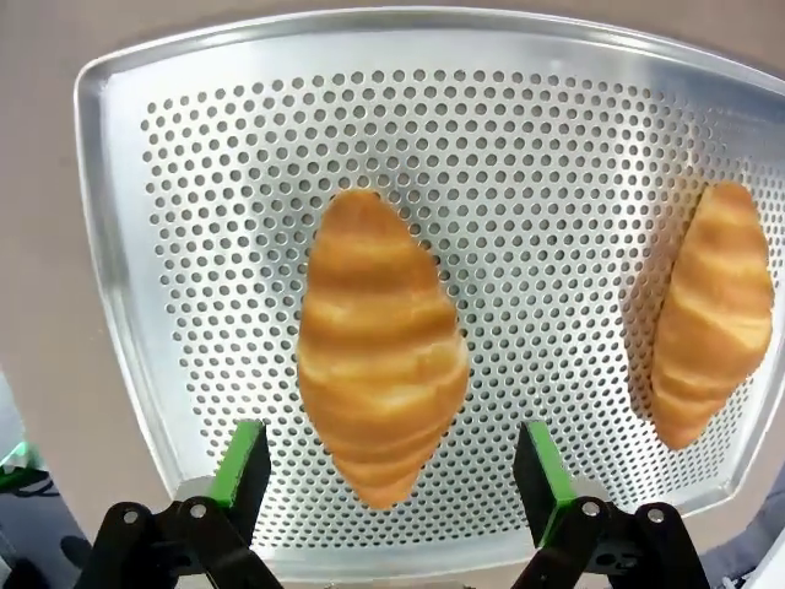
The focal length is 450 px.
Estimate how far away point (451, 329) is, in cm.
16.7
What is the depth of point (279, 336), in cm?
19.8
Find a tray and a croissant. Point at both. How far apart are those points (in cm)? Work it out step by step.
Tray: at (161, 246), depth ≈ 17.9 cm
Croissant: at (382, 350), depth ≈ 15.5 cm
Difference in the image plane ≈ 10.7 cm
Depth difference = 17.9 - 15.5 = 2.4 cm
Total distance = sqrt(difference in the image plane^2 + depth difference^2) = sqrt(10.7^2 + 2.4^2) = 11.0 cm
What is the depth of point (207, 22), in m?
0.148
